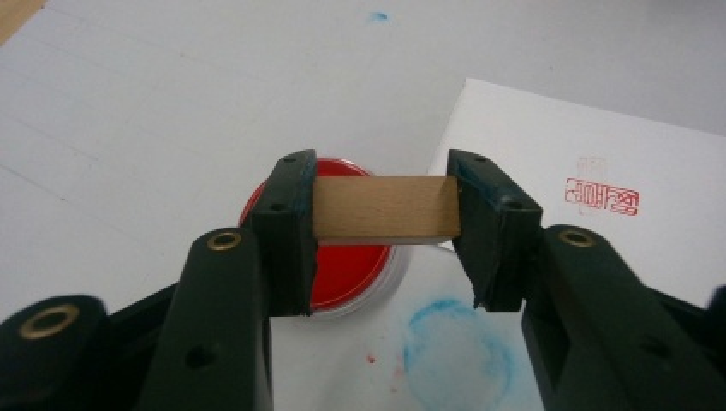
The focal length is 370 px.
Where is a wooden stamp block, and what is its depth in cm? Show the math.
Location: (386, 209)
Endpoints: (386, 177), (386, 244)
Size in pixels = 244 − 177 = 67 px
Actual size ≈ 1.8 cm
Distance = focal length × actual size / size in pixels = 370 × 1.8 / 67 = 9.9 cm
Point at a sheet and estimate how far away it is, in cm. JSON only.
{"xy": [589, 129], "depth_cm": 19.3}
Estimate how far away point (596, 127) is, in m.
0.192
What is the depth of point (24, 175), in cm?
23.4
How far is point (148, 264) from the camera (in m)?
0.198
